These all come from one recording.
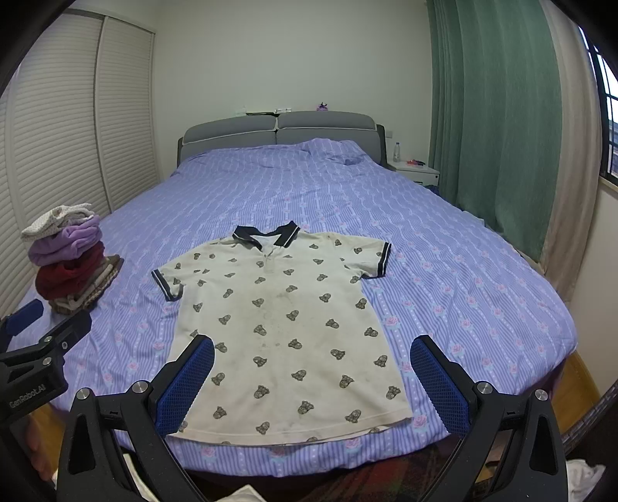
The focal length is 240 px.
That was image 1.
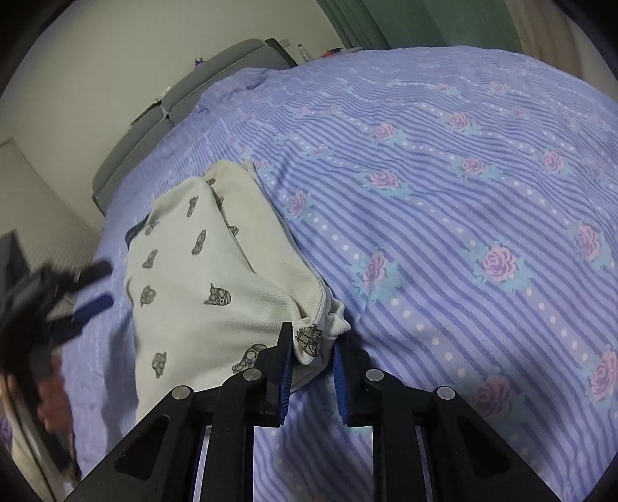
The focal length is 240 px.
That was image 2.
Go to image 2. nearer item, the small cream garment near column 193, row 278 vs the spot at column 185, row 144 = small cream garment near column 193, row 278
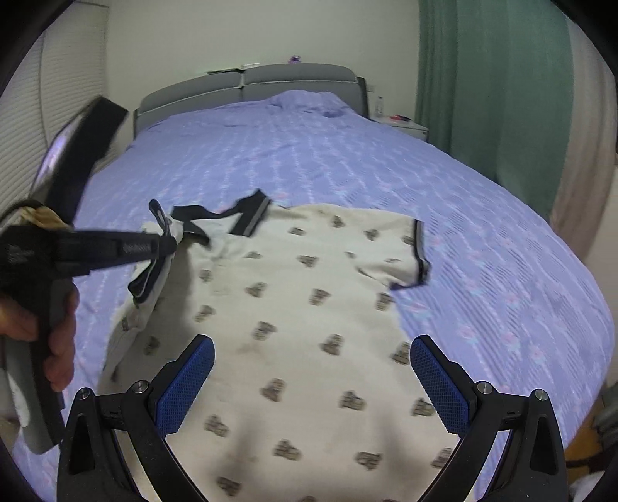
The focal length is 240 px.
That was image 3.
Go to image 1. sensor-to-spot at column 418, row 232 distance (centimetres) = 61.9
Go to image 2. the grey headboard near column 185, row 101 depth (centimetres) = 120.3
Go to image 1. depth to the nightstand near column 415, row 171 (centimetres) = 207.9
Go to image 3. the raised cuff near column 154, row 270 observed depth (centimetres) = 17.9
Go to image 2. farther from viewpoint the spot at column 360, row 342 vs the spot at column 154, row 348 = spot at column 154, row 348
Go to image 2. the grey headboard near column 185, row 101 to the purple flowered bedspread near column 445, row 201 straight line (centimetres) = 183.5
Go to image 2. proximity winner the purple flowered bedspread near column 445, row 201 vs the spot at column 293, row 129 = purple flowered bedspread near column 445, row 201
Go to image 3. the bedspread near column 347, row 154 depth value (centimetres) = 56.1
